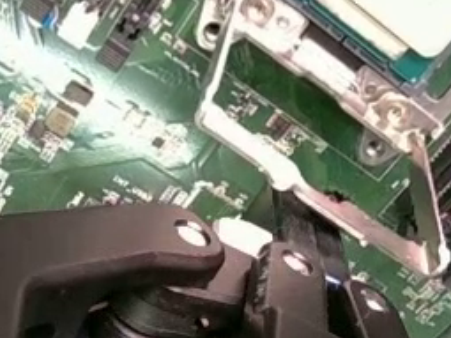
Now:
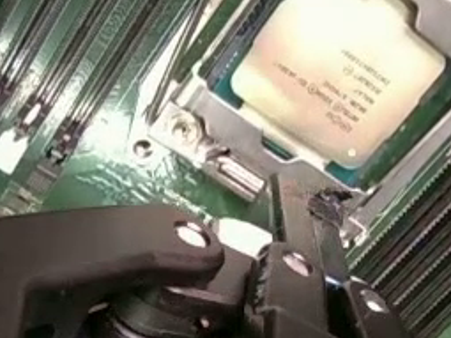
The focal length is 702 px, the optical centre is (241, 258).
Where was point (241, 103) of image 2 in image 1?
out of view
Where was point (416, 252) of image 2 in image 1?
out of view
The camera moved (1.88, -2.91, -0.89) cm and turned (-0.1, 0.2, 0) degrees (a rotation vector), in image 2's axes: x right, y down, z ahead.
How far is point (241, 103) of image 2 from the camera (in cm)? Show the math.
Same point in image 1: out of view, so can't triangulate
Estimated depth: about 18.1 cm
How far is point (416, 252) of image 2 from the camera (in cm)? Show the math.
Same point in image 1: out of view, so can't triangulate
Estimated depth: about 20.8 cm
